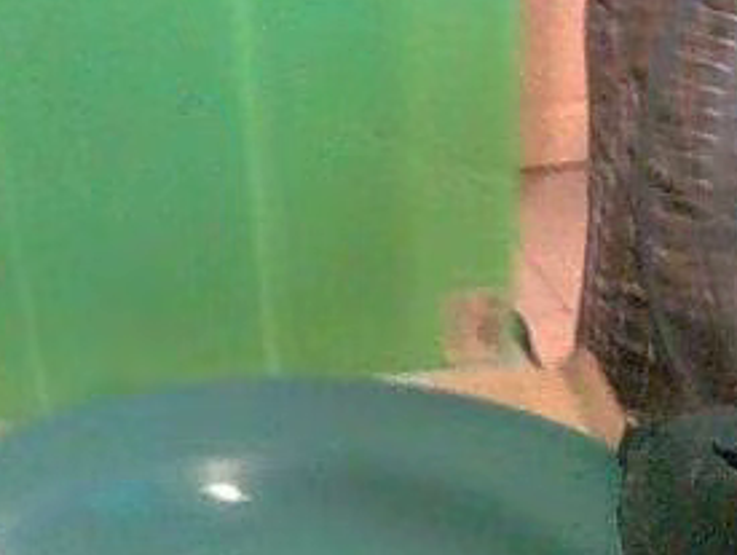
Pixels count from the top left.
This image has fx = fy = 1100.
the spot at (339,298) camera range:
40 cm.
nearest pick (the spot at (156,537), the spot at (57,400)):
The spot at (156,537).
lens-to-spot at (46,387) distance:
39 cm.
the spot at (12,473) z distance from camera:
30 cm.
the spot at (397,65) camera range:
37 cm.
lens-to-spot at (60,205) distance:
37 cm.
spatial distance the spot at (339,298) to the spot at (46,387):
11 cm.
